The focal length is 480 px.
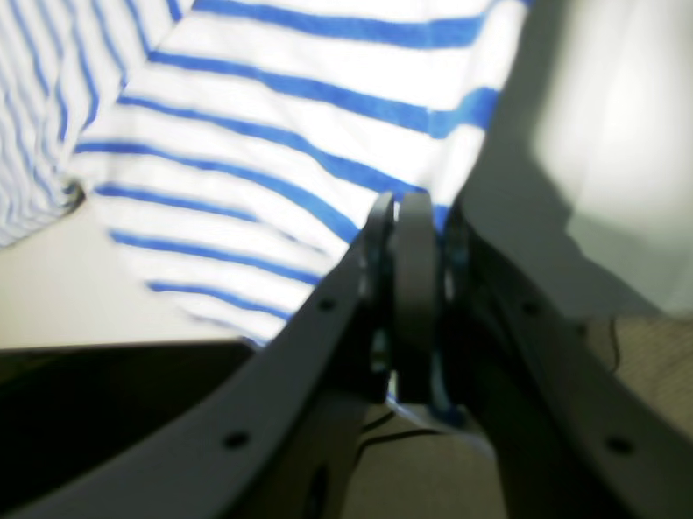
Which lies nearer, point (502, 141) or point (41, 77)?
point (502, 141)

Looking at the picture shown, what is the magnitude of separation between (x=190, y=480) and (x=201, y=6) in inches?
5.98

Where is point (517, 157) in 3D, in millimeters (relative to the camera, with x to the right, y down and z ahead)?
(46, -28, 124)

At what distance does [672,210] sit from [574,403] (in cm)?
7.4

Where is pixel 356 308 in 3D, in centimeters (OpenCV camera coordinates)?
(0.2, 0.8, 8.1)

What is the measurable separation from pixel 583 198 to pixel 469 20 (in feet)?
0.173

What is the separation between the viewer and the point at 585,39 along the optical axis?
106 mm

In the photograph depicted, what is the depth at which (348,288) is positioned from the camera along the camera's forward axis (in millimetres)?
86

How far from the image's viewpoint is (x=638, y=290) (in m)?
0.115

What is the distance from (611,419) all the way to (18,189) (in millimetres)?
311

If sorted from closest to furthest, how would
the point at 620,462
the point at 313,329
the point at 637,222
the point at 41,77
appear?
the point at 620,462 < the point at 313,329 < the point at 637,222 < the point at 41,77

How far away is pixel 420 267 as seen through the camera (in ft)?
0.286

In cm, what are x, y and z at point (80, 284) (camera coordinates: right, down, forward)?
(-14.1, 1.4, 28.6)

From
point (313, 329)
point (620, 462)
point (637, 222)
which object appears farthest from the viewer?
point (637, 222)

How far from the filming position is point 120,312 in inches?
10.69

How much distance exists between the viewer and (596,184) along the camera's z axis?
0.114 m

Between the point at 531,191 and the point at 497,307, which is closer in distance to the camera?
the point at 497,307

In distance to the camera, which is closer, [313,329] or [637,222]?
[313,329]

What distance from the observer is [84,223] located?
262 millimetres

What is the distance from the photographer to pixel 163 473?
2.18 inches

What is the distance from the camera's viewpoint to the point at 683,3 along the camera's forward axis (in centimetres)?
9.2
